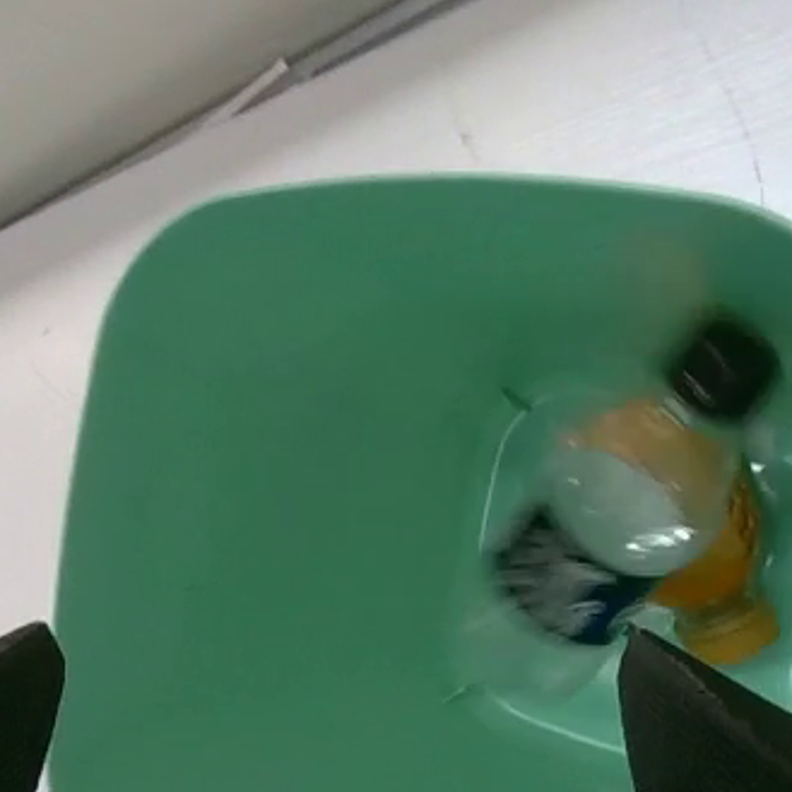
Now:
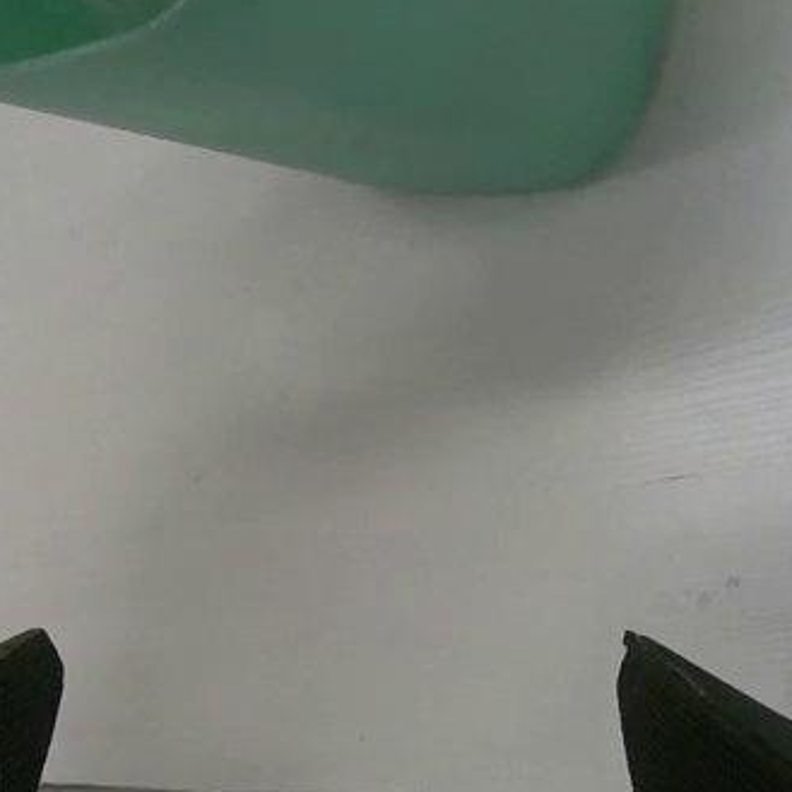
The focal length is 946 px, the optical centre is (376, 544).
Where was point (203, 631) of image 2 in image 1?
out of view
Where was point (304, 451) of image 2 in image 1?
out of view
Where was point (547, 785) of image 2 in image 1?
out of view
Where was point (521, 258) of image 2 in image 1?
out of view
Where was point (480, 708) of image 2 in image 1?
out of view
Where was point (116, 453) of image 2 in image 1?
out of view
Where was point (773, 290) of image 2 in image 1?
out of view
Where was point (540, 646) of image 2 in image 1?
out of view
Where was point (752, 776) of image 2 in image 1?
on the gripper
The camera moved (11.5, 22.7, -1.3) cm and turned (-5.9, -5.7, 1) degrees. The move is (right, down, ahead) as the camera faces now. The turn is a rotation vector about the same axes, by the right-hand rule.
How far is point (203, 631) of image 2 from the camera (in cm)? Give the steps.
Match in image 1: out of view, so can't triangulate
Estimated depth ≈ 60.4 cm
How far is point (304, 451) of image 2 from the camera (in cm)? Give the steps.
Match in image 1: out of view, so can't triangulate
Estimated depth ≈ 53.8 cm
